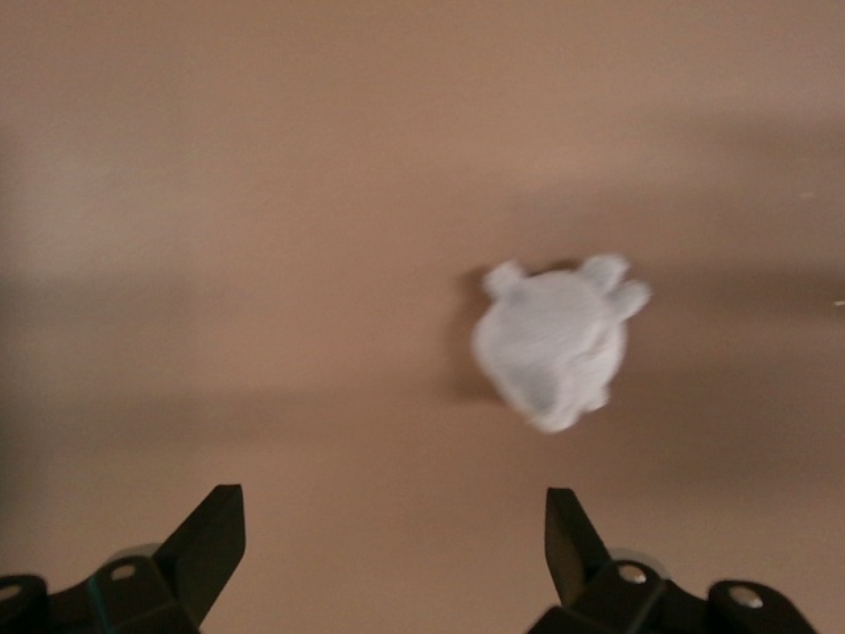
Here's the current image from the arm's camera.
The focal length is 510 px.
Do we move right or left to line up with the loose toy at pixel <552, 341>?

Right

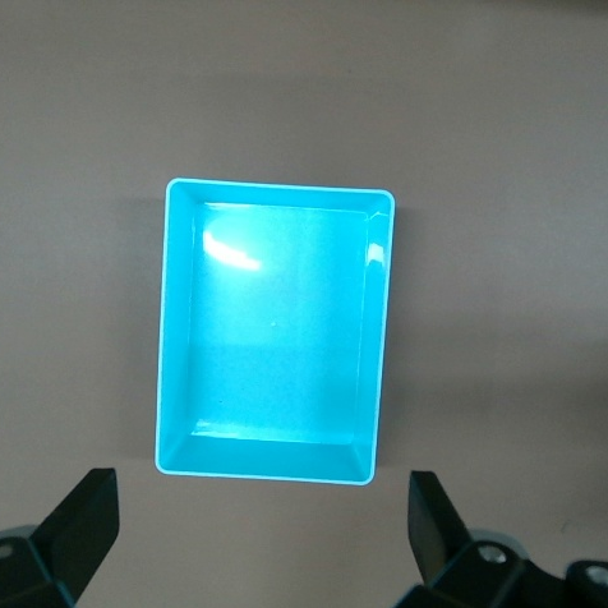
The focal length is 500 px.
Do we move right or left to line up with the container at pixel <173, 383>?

Left

